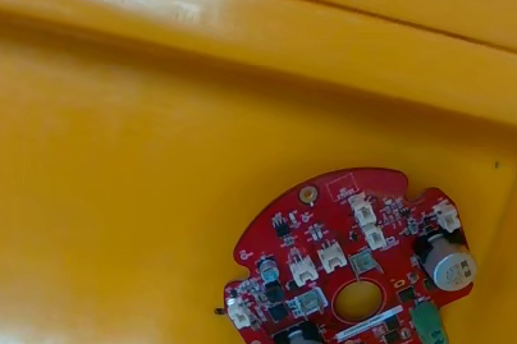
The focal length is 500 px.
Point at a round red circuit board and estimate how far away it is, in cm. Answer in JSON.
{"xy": [355, 274], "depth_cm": 18.4}
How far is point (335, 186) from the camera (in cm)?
17.0
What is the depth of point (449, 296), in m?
0.196
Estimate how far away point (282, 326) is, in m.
0.190
